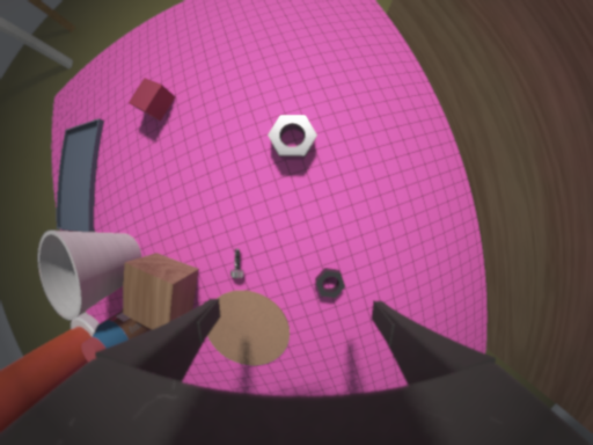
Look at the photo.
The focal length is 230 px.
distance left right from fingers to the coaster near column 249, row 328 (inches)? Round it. The TCP must translate sideways to align with the coaster near column 249, row 328, by 2 in to the left.
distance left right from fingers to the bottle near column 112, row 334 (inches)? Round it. The TCP must translate sideways to align with the bottle near column 112, row 334, by 7 in to the left.
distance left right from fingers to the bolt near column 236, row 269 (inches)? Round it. The TCP must translate sideways to align with the bolt near column 236, row 269, by 2 in to the left.
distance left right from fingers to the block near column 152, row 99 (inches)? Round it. The TCP must translate sideways to align with the block near column 152, row 99, by 6 in to the left.
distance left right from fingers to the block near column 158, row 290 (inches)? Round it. The TCP must translate sideways to align with the block near column 158, row 290, by 5 in to the left.
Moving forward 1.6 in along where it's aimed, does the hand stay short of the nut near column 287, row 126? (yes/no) Yes.
